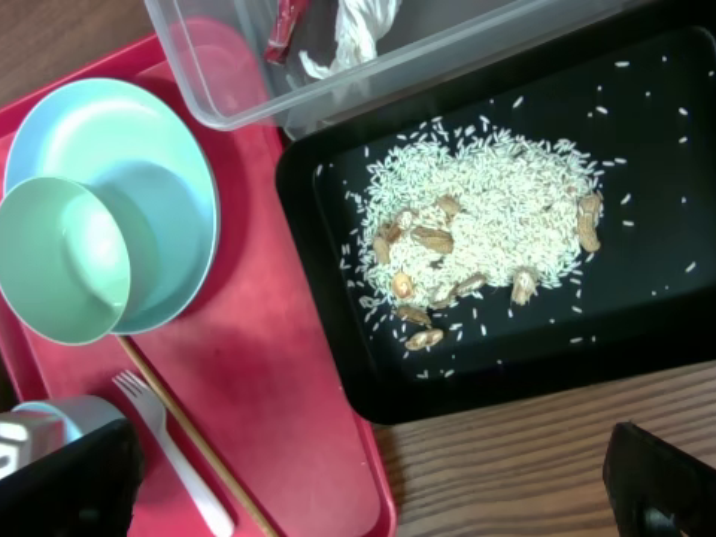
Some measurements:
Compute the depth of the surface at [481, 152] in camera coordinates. 0.298 metres
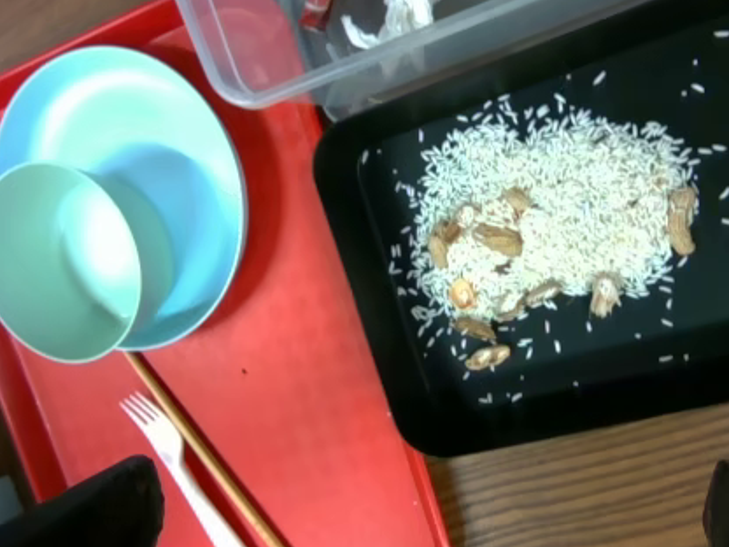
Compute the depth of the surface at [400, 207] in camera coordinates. 0.326 metres
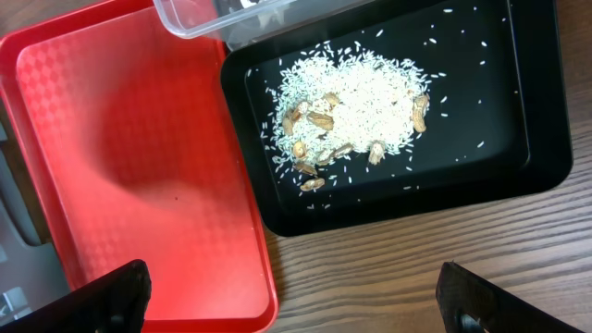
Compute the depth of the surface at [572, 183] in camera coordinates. 0.275 metres
